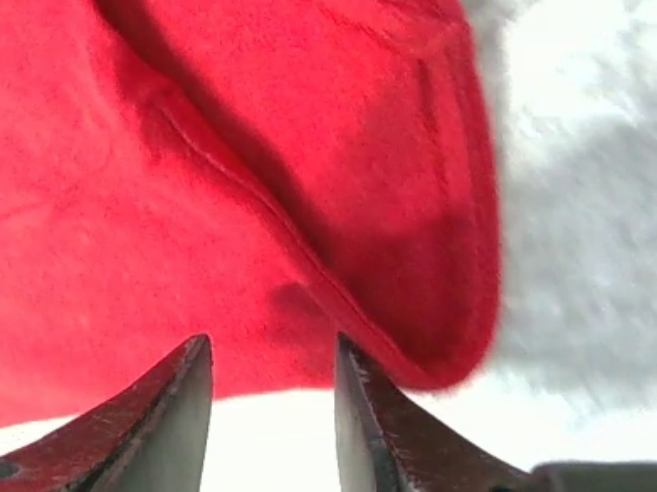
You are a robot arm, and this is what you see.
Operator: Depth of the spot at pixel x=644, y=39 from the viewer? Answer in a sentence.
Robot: The image puts the spot at pixel x=644, y=39 at a depth of 10.7cm.
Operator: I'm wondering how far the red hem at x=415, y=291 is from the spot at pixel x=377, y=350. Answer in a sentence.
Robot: Going straight from the spot at pixel x=377, y=350 to the red hem at x=415, y=291 covers 1.7cm.
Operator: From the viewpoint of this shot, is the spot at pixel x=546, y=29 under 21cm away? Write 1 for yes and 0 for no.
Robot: 1
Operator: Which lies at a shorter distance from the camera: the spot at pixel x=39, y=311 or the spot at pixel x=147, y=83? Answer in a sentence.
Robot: Weighing the spot at pixel x=39, y=311 against the spot at pixel x=147, y=83 for camera distance, the nearer is the spot at pixel x=147, y=83.
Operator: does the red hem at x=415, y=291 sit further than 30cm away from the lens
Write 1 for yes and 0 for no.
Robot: 0
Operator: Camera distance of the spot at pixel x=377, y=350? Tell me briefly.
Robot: The spot at pixel x=377, y=350 sits 15.2cm from the camera.
